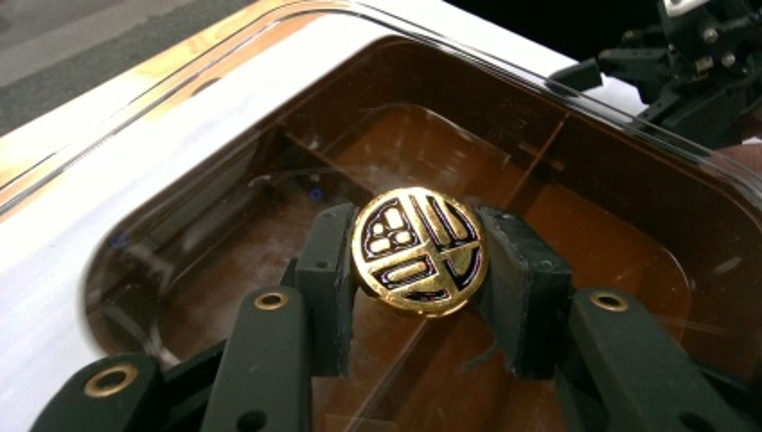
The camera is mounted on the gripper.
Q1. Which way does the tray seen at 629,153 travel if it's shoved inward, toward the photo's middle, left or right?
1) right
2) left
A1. 2

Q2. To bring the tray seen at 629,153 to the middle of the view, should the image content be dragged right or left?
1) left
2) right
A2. 1

